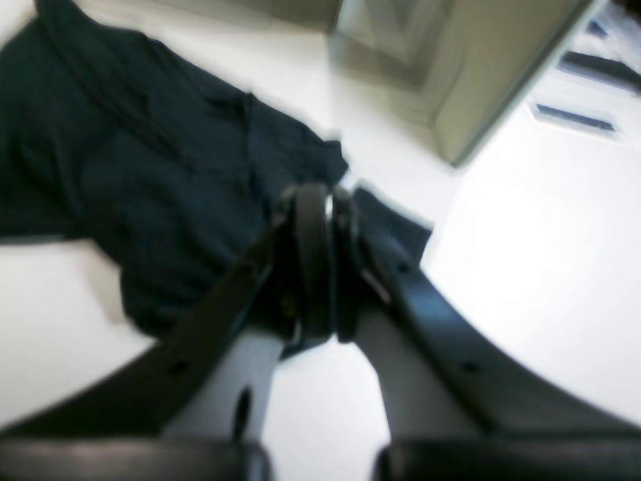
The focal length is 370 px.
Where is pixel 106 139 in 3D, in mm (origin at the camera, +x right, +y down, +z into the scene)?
(-208, -98, 359)

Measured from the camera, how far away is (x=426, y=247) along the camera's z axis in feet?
1.289

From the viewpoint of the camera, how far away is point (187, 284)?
0.291 metres

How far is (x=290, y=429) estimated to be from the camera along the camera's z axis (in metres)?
0.259

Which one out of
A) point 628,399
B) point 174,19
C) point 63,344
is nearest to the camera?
point 63,344

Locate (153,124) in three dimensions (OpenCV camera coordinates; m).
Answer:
(-0.175, -0.121, 0.386)

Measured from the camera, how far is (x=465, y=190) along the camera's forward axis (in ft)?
1.557

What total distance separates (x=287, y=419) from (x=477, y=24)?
0.489 metres

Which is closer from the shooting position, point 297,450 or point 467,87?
point 297,450

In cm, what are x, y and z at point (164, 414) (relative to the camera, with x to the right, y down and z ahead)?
(-2.0, 2.3, 4.8)

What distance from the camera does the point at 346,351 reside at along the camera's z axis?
30.4 cm

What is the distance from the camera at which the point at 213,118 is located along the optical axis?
0.421 metres

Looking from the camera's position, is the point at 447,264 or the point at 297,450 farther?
the point at 447,264

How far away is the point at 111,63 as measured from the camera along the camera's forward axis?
42.3 cm

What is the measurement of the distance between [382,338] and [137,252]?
0.872 feet

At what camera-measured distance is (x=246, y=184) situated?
1.210ft

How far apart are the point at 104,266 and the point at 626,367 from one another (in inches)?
20.17

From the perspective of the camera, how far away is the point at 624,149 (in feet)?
2.277

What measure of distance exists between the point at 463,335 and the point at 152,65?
1.633 feet

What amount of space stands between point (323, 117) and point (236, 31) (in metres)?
0.210

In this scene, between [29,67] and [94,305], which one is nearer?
[94,305]

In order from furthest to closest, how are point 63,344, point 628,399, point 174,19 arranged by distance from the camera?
point 174,19
point 628,399
point 63,344

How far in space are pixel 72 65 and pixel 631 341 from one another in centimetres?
68.9
